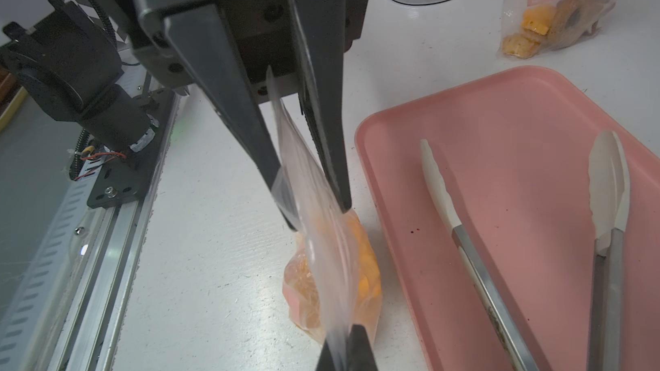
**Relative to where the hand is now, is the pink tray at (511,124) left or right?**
right

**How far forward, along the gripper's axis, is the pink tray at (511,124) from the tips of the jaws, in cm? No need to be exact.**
25 cm

